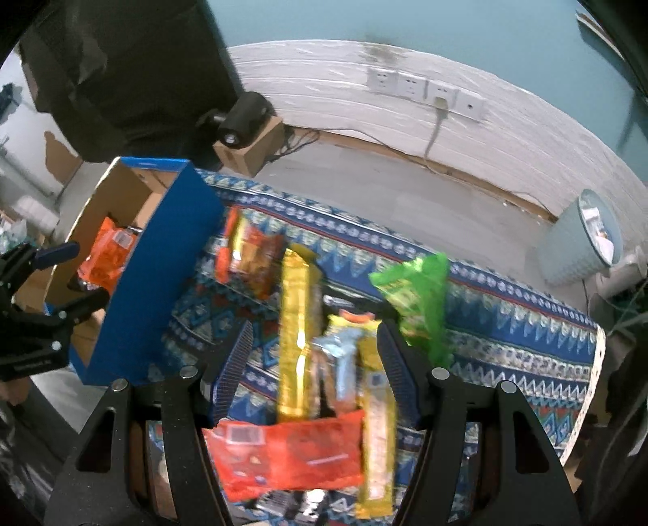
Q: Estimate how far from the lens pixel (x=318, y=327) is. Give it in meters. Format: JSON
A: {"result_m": 0.250}
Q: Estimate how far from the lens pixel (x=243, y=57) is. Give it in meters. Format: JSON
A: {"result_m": 0.630}
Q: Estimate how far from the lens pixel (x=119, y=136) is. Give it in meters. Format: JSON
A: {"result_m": 0.482}
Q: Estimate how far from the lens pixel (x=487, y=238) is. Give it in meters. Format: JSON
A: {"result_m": 0.646}
